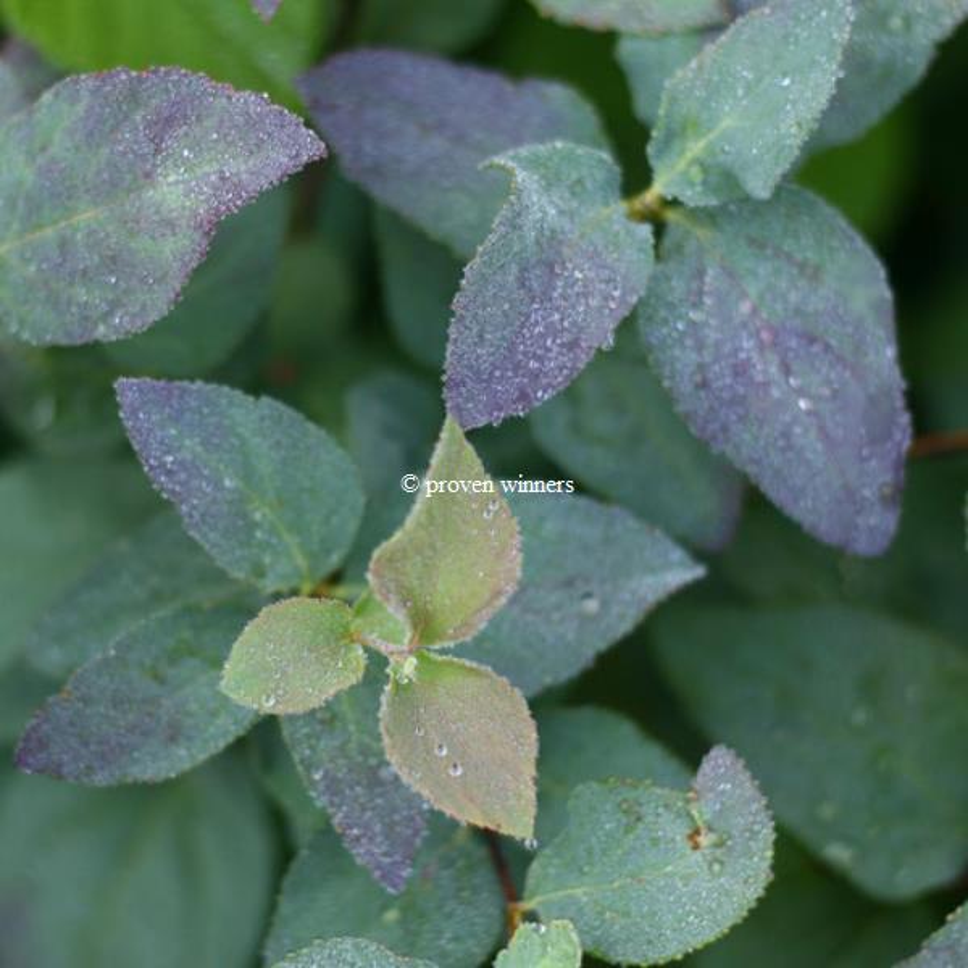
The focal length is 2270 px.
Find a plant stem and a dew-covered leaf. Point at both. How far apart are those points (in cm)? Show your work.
Plant stem: at (505, 883), depth ~ 28.7 cm
Dew-covered leaf: at (788, 360), depth ~ 28.6 cm
Gap across the image ~ 7.5 cm
Depth gap = 28.7 - 28.6 = 0.1 cm
Total distance = sqrt(gap across the image**2 + depth gap**2) = sqrt(7.5**2 + 0.1**2) = 7.5 cm
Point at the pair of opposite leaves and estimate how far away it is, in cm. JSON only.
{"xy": [404, 623], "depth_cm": 25.6}
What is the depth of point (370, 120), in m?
0.301
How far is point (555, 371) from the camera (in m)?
0.270
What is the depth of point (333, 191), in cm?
38.0
